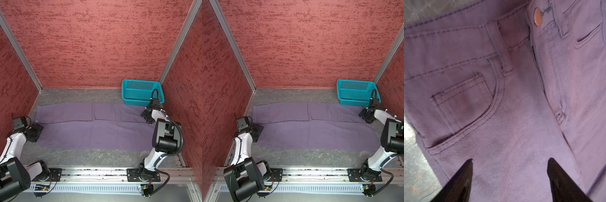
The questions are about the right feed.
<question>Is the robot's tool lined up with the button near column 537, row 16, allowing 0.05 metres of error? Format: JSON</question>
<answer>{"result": false}</answer>
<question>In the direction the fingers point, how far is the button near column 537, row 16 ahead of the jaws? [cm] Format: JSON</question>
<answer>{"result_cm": 11.5}</answer>
